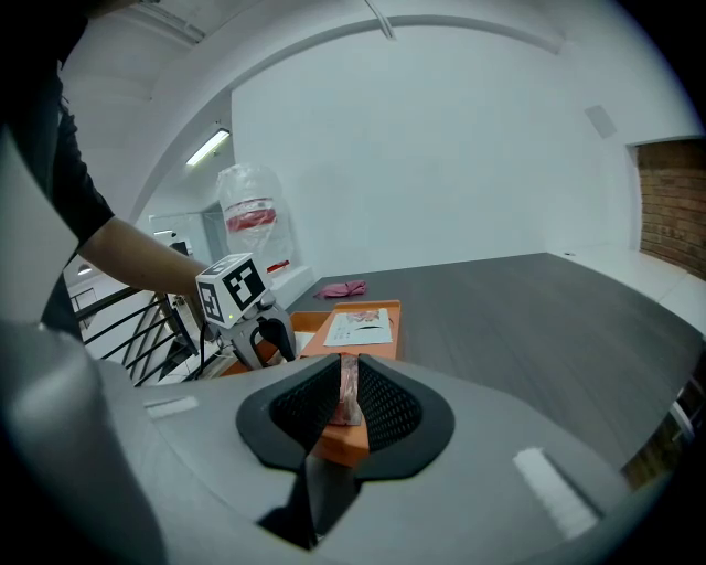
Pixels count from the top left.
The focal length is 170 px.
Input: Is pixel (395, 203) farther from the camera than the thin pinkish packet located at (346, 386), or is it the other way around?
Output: pixel (395, 203)
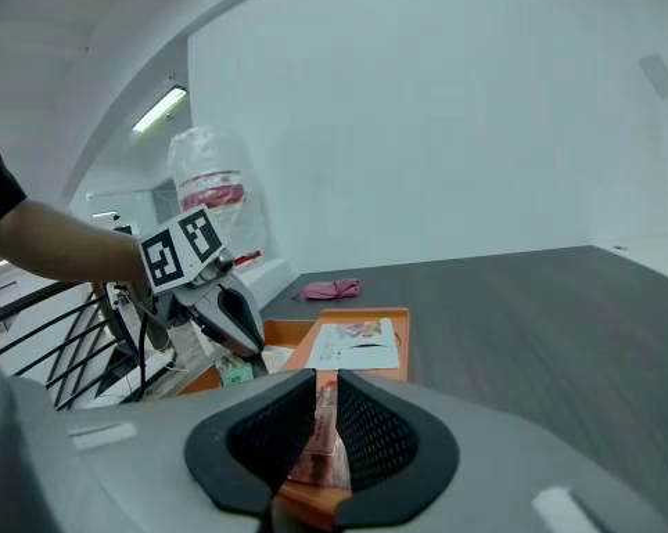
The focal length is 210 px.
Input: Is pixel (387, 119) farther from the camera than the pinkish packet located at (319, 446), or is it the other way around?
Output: pixel (387, 119)
